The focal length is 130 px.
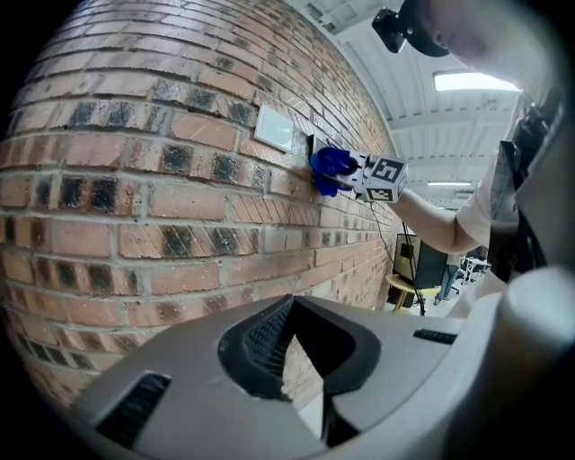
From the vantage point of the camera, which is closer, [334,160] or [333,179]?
[334,160]

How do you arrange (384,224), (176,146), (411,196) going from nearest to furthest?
(176,146) → (411,196) → (384,224)

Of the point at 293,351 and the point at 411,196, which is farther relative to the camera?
the point at 293,351

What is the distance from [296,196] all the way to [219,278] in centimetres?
23.8

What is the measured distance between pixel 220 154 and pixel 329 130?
15.19 inches

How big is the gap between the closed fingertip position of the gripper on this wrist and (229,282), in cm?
17.3

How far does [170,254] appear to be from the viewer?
0.533 ft

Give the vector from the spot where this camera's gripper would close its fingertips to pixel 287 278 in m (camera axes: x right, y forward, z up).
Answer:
(-0.010, 0.214, -0.067)

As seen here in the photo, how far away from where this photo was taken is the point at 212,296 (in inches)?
8.19

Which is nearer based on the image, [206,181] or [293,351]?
[206,181]

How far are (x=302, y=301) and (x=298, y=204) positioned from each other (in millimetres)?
258

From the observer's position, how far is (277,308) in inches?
3.31

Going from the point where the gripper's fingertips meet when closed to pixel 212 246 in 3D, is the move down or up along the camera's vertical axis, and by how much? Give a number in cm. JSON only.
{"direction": "up", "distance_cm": 2.5}

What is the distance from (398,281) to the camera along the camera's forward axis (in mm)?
1176

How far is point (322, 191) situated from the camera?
0.358m

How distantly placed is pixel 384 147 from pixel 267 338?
1.614m

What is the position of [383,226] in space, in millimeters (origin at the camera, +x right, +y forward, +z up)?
(782, 993, 20)

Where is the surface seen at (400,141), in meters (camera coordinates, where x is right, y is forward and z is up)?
(1.752, 1.552, 1.385)

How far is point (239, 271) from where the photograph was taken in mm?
240

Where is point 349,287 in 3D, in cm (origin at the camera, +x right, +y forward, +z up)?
(30.2, 60.8, -28.6)

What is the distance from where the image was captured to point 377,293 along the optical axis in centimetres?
120.1

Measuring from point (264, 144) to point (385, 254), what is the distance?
1.499 metres

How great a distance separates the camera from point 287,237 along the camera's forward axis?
31.2cm

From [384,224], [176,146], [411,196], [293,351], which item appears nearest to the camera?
[176,146]

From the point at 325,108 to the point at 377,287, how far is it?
1495 millimetres

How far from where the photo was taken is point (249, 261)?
0.253 m

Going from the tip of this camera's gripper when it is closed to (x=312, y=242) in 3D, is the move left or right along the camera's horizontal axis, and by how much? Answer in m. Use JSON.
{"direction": "right", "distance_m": 0.057}
